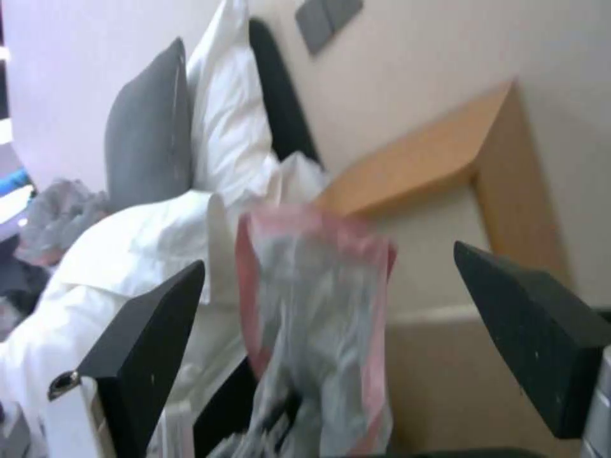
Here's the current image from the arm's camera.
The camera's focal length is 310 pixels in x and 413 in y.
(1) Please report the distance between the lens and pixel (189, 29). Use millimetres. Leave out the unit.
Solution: 1046
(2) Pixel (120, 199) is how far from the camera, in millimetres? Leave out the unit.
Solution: 738
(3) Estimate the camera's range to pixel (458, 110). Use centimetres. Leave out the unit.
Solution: 61.2
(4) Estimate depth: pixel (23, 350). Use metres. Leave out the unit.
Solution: 0.412
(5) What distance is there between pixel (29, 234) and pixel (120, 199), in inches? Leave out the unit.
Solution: 7.0
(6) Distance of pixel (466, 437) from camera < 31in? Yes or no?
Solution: Yes
